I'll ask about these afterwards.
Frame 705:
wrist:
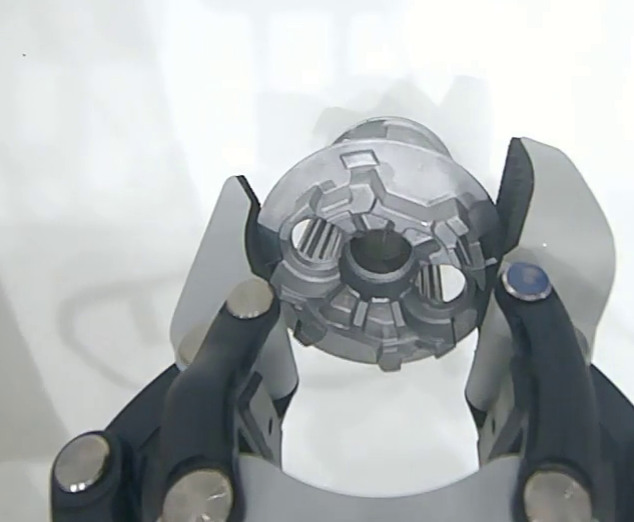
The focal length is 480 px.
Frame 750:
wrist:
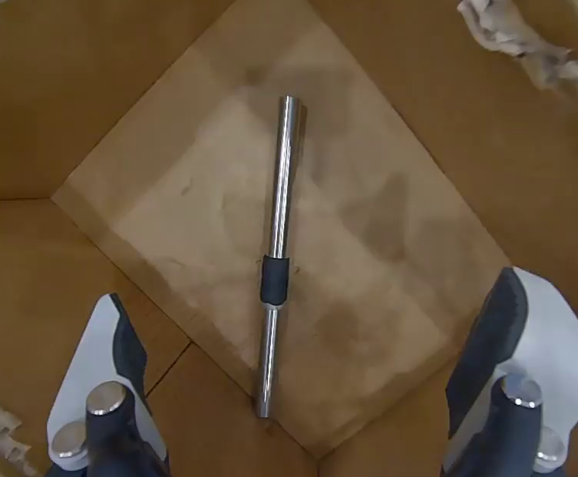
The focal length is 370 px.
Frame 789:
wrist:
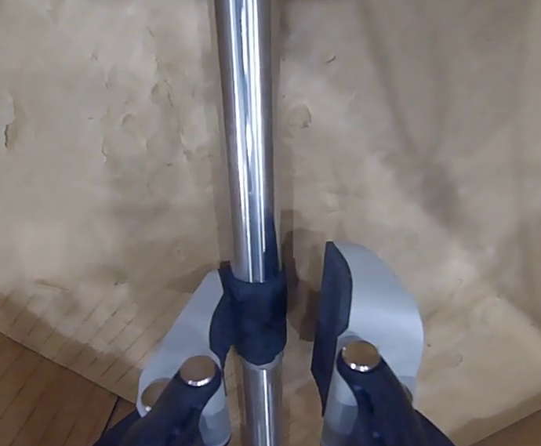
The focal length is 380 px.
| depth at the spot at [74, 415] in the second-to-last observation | 8.6 cm |
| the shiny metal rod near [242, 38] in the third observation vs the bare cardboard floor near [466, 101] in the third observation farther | The bare cardboard floor |
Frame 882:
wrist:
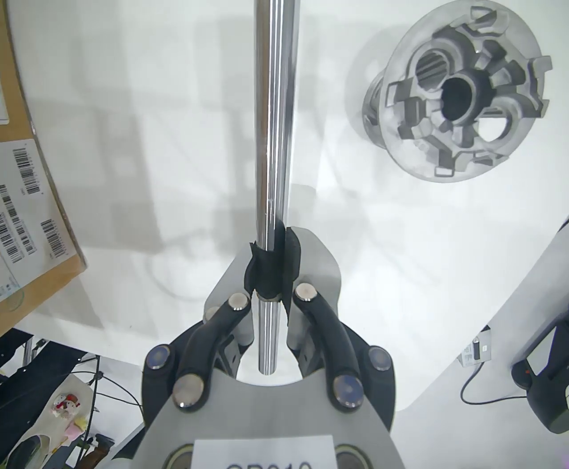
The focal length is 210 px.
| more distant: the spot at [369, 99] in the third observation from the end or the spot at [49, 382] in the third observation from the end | The spot at [369, 99] in the third observation from the end |
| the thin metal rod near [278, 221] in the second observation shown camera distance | 25.2 cm |
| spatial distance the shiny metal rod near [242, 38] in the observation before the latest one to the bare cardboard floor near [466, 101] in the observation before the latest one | 6.3 cm |
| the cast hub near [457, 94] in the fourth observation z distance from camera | 6.9 cm |
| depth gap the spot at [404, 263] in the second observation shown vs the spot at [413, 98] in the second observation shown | 5.4 cm |
